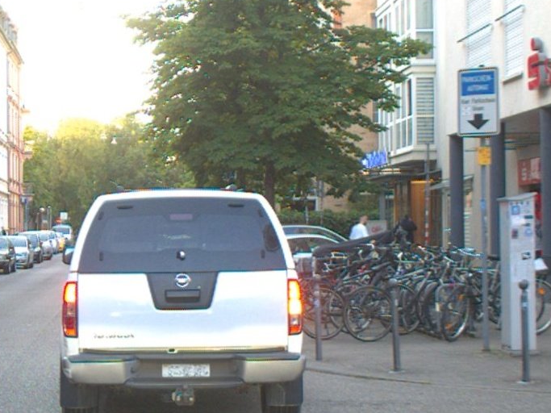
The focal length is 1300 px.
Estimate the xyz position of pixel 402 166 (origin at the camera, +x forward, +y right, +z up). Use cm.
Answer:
(4988, 470, 142)

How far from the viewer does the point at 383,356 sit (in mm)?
15651

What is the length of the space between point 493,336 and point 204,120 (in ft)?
60.1

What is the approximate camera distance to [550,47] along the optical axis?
22293 millimetres

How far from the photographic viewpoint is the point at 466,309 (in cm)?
1715

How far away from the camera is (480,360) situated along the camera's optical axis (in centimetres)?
1485

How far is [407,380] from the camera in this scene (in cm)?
1351

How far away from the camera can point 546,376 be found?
13.5 m

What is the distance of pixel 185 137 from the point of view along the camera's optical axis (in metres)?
36.8

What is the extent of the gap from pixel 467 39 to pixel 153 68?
11.8 m

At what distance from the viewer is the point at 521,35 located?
2403cm

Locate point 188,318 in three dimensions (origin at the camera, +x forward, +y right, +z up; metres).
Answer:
(9.04, -0.61, -0.74)

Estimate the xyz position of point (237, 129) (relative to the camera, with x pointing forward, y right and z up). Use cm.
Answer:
(3524, -102, 198)

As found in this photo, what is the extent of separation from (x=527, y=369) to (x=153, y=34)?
2535 cm

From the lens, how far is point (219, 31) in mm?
38306
